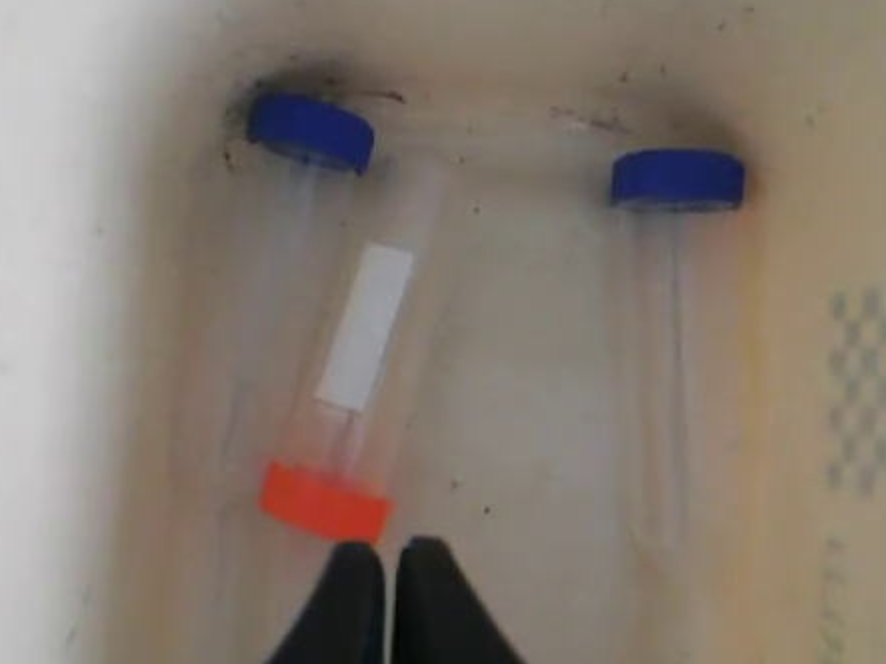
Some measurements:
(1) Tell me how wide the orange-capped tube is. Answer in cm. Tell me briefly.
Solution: Best guess: 3.0 cm.
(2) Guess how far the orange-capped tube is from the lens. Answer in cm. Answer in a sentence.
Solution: It's roughly 26.0 cm from the lens.
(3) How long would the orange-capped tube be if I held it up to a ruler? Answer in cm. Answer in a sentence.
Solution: It's about 10.9 cm long.
